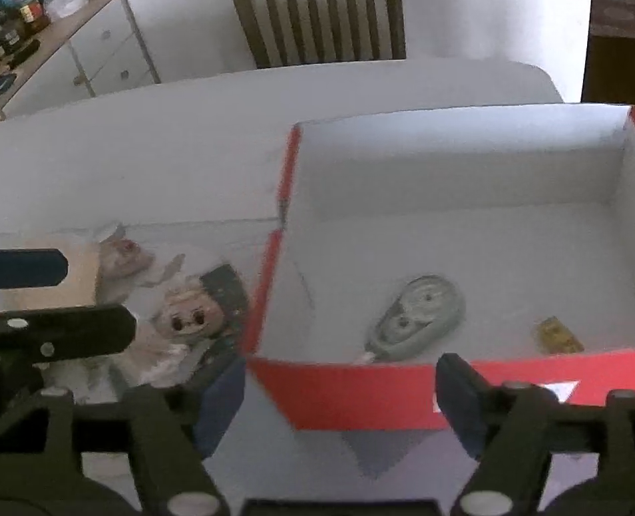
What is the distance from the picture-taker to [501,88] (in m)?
0.470

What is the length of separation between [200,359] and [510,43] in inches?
43.39

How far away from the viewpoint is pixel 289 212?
0.309m

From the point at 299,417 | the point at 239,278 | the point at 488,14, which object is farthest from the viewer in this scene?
the point at 488,14

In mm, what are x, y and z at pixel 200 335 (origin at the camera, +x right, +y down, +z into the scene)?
(-88, 58, 358)

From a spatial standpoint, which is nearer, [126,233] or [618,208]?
[618,208]

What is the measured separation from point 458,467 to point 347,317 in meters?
0.127

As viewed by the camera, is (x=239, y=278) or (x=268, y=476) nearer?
(x=268, y=476)

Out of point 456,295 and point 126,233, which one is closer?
point 456,295

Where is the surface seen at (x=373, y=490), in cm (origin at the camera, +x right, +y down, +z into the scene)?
(3.0, 13.4, 26.0)

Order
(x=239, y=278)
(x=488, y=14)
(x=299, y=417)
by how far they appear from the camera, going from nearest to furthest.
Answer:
(x=299, y=417), (x=239, y=278), (x=488, y=14)

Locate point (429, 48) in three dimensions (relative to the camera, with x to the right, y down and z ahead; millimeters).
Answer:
(278, -534, 1144)

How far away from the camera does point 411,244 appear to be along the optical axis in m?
0.361

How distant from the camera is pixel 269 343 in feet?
0.850

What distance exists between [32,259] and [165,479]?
189mm

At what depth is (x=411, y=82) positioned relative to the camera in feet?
1.693

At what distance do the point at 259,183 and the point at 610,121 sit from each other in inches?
12.60

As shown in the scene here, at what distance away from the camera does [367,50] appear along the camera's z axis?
1.176m

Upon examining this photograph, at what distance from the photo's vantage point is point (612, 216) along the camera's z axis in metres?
0.318

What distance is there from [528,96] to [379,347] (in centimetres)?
31.8

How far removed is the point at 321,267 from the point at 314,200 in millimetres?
54

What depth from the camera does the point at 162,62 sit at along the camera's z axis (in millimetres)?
1254

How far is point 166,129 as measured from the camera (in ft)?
2.020
